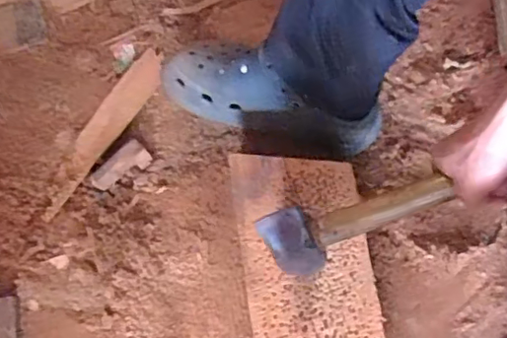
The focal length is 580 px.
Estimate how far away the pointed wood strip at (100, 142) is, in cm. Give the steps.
Opposite edges: (161, 61), (42, 216)
Physical span ≈ 23.8 cm
Apparent span = √((161 − 42)² + (216 − 61)²) = 195 px
Depth = focal length × physical span ÷ apparent span = 580 × 23.8 ÷ 195 = 70.8 cm
